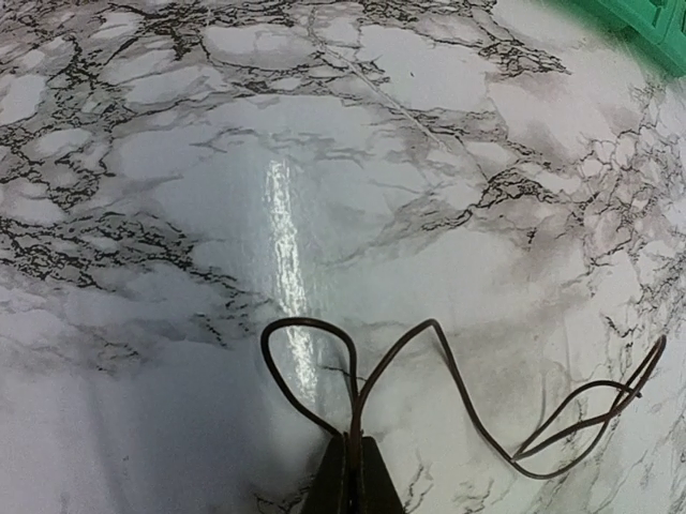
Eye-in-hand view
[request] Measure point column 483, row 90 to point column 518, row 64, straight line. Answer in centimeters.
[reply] approx 3.6 cm
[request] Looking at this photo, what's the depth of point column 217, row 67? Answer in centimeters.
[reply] Maybe 10.3 cm.
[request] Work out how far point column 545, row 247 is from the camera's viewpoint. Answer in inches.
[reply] That's 5.1 in.
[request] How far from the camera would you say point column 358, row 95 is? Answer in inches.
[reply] That's 4.5 in.
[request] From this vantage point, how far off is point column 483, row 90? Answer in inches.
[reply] It's roughly 5.2 in from the lens.
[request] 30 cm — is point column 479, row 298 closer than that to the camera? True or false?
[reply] true
